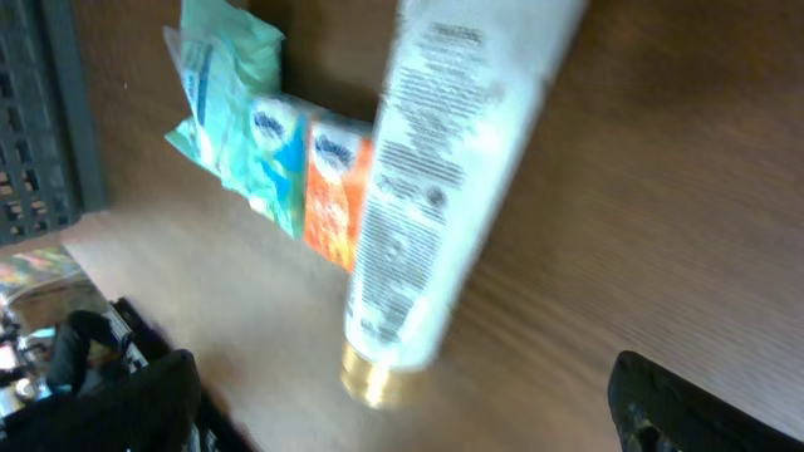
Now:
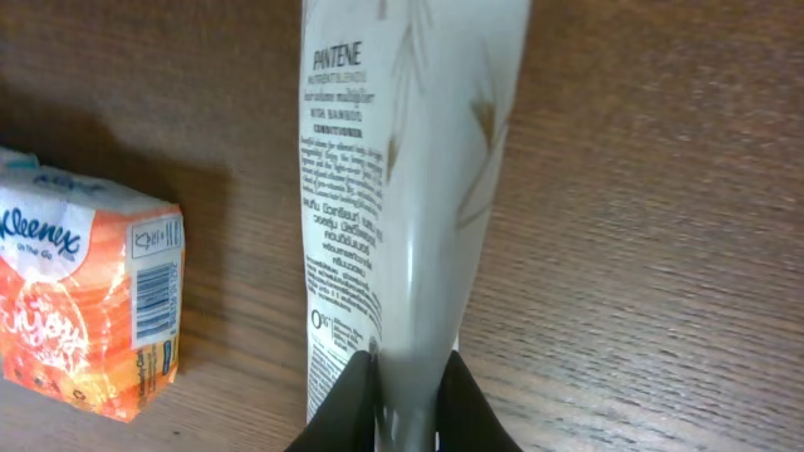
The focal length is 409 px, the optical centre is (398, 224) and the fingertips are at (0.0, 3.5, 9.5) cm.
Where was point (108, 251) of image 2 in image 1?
[362, 163]
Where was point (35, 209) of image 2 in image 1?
[332, 134]
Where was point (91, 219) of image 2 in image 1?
[358, 142]
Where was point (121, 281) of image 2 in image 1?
[367, 181]
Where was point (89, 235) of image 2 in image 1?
[357, 152]
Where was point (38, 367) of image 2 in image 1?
[321, 235]
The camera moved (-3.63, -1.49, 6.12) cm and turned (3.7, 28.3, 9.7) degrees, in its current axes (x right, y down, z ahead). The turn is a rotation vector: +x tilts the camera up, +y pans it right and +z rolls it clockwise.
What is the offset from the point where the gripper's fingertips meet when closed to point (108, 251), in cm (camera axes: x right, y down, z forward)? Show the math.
In image 1: (362, 163)
Lens distortion: small
Without the rotation = (362, 163) rotated by (-3.7, -28.3, -9.7) degrees = (121, 209)
Parallax in y = 209 - 251 = -42 px
Pixels from centre = 209 - 224 = -15 px
Depth = (focal length * move down - pixels from centre * move ahead) / parallax = (409 * (-1.49) - (-15) * 6.12) / (-42) = (-609.41 - (-91.8)) / (-42) = -517.61 / (-42) = 12.3 cm
Right of the camera = (x - centre x) * depth / focal length = (108 - 398) * 12.3 / 409 = -8.7 cm
Down from the camera = (y - centre y) * depth / focal length = (251 - 224) * 12.3 / 409 = 0.8 cm
Offset = (right, down, depth) - fingertips = (-8.7, 0.8, 12.3) - (0.0, 3.5, 9.5) = (-8.7, -2.7, 2.8) cm
Would closing now pinch that exact spot? no
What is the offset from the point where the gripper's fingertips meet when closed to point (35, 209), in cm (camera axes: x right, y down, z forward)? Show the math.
In image 1: (332, 134)
Lens distortion: small, but the shift is too small to rely on once the turn is undone
Depth ≈ 11.9 cm
Right of the camera ≈ -10.7 cm
Down from the camera ≈ -0.5 cm
Offset = (right, down, depth) - fingertips = (-10.7, -0.5, 11.9) - (0.0, 3.5, 9.5) = (-10.7, -4.0, 2.4) cm
Would closing now pinch that exact spot? no
